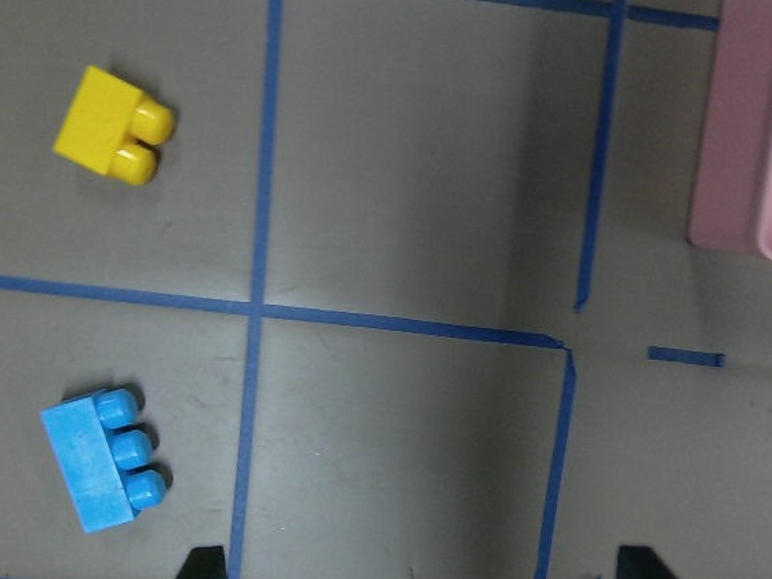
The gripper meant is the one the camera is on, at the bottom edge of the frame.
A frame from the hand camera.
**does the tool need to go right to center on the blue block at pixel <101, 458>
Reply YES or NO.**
NO.

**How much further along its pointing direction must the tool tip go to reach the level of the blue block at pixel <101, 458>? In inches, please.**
11.3

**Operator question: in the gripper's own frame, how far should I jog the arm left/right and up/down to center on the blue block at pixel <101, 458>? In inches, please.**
left by 8.3 / down by 2.7

